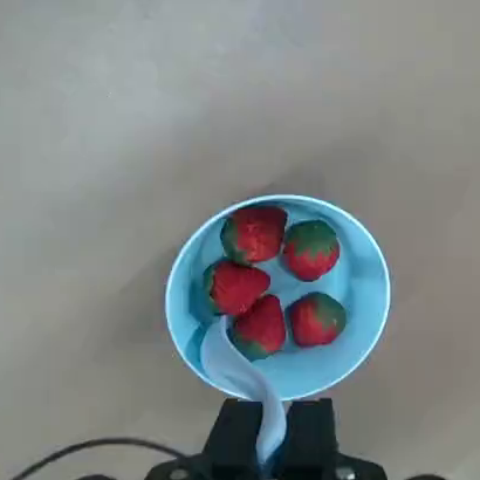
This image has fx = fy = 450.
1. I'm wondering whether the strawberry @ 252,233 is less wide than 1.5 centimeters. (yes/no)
No.
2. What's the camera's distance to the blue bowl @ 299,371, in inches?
Roughly 10.8 inches.
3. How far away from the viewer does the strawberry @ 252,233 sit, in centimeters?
23.7 centimeters or so.
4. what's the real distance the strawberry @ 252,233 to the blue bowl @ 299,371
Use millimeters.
About 90 millimeters.
